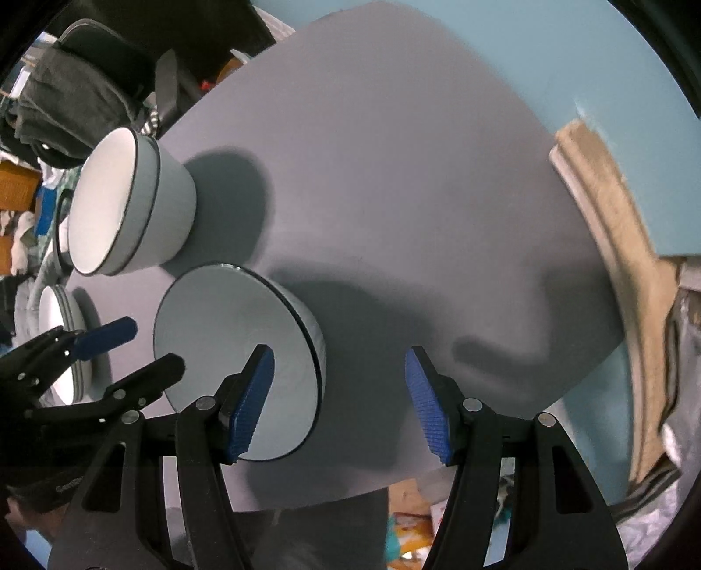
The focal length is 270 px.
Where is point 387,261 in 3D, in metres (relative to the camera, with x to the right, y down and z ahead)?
(0.029, -0.014, 0.165)

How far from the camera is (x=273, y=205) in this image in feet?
0.59

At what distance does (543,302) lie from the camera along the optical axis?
5.58 inches

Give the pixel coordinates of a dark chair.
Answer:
(88, 88)

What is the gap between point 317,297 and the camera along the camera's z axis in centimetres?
17.5

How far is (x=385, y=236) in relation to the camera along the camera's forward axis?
16.5 cm

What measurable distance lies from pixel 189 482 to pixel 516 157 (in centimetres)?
23.0

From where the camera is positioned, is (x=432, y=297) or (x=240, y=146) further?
(x=240, y=146)

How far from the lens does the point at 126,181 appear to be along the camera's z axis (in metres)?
0.12

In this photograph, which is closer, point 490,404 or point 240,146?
point 490,404

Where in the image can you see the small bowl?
[237, 368]

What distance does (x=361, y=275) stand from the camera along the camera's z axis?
0.552 feet

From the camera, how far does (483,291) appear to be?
15.2 cm

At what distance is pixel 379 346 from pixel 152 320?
21.2 cm

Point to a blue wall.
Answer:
[526,53]

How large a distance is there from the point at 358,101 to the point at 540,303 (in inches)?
7.53

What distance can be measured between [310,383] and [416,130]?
0.17 metres

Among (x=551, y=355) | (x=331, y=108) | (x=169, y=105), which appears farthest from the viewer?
(x=169, y=105)

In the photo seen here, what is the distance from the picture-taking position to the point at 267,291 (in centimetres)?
12.4

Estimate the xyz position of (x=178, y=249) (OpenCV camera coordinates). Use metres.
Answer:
(-0.137, -0.029, 0.195)
